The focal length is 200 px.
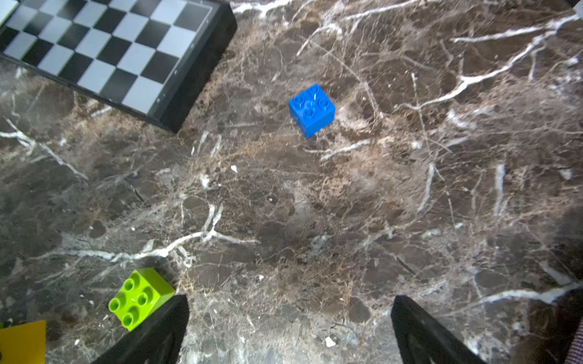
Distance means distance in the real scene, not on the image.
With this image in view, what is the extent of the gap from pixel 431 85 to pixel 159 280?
0.302 meters

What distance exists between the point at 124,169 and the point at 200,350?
18.1cm

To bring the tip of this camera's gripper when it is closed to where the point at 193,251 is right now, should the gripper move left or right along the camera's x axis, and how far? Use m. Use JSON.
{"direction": "left", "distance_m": 0.086}

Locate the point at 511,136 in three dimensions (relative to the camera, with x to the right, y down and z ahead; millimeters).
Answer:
(194, -40, 178)

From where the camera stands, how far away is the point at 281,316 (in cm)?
16.4

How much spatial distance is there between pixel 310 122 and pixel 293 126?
0.088 feet

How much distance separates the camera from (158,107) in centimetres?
19.5

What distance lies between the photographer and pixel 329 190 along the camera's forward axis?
0.185 meters

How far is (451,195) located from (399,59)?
0.447ft

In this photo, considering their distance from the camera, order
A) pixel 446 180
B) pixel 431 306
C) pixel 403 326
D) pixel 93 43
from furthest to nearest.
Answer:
pixel 93 43 > pixel 446 180 > pixel 431 306 > pixel 403 326

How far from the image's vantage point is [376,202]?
0.177 metres

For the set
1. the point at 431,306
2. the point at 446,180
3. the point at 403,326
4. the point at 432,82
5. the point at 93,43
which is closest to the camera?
the point at 403,326

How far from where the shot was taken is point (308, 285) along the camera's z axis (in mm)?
167

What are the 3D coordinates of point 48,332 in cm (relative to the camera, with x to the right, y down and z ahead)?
(-21.3, 12.1, 18.2)

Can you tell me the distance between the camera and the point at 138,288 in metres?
0.162

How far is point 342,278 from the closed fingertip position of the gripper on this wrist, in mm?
84

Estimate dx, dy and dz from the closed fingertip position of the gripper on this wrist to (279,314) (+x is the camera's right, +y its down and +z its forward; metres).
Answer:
(-0.007, 0.045, 0.069)

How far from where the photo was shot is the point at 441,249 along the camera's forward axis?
162 millimetres

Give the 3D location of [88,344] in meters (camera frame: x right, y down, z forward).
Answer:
(-0.171, 0.126, 0.175)

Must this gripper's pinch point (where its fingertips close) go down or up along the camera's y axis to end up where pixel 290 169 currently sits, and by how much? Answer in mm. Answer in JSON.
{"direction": "up", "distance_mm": 65}

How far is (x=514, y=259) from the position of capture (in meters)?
0.155

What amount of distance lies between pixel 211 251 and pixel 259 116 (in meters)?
0.130

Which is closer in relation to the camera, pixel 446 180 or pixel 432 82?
pixel 446 180

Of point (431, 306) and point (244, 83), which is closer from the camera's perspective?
point (431, 306)

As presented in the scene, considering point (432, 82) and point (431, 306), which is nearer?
point (431, 306)

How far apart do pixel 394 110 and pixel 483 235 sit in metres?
0.122

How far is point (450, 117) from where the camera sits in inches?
7.43
